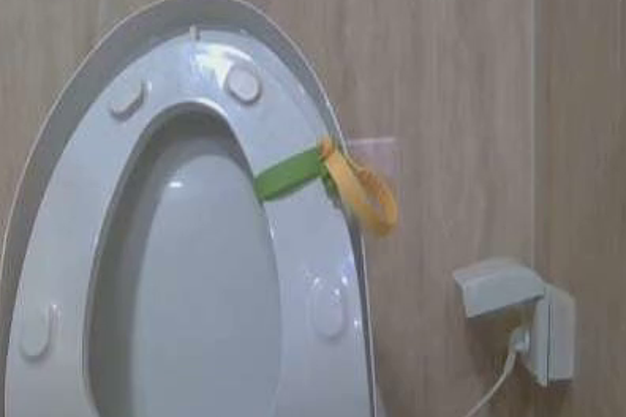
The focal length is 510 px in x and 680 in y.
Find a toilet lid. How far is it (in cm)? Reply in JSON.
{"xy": [176, 307], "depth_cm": 59.0}
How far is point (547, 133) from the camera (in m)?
0.790
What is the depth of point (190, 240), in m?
0.594
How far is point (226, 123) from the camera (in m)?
0.567
